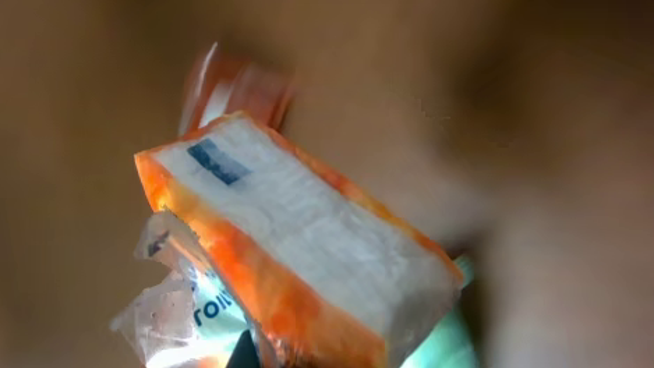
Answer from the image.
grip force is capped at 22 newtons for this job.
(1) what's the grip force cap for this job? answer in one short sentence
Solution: the grip force is capped at 22 newtons.
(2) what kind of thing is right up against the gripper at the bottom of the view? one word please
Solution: packet
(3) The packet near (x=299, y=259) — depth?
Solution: 7.5 cm
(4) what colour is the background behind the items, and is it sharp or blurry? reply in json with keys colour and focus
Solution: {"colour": "brown", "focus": "blurry"}
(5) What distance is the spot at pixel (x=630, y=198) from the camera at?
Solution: 14.7 cm
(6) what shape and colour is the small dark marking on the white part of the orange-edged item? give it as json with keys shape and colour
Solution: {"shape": "rectangle", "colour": "dark blue"}
